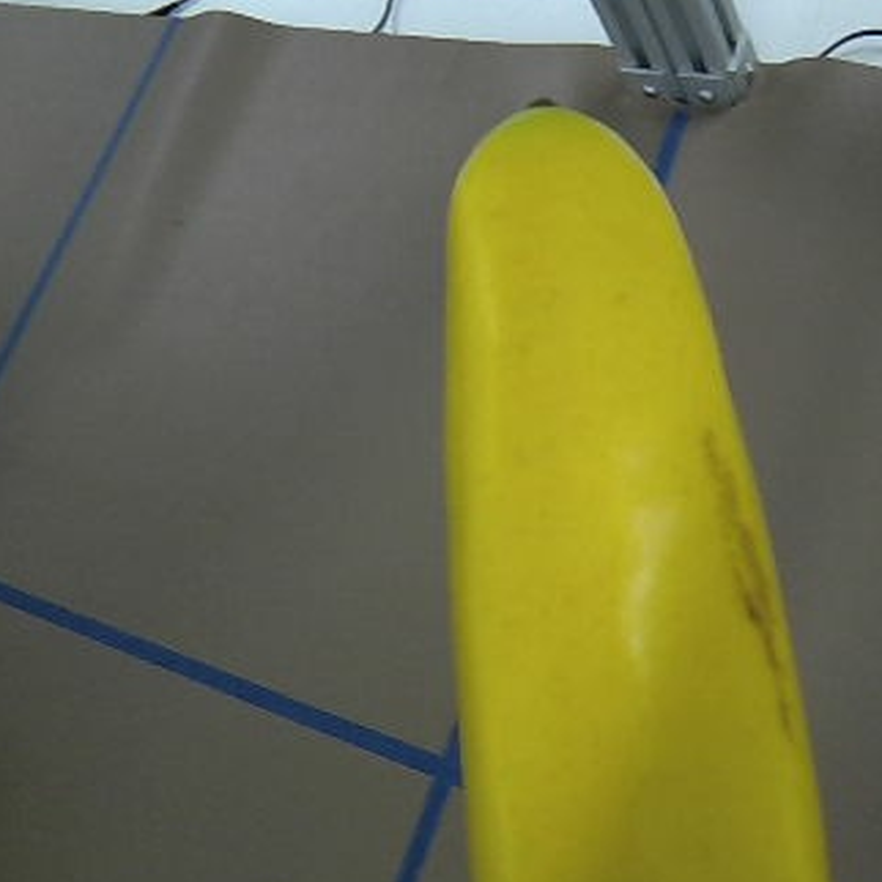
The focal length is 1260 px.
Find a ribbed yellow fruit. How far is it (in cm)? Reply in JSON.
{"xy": [650, 872], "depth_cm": 12.3}
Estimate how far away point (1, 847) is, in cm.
64.7
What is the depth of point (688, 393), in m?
0.151
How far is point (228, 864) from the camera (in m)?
0.596
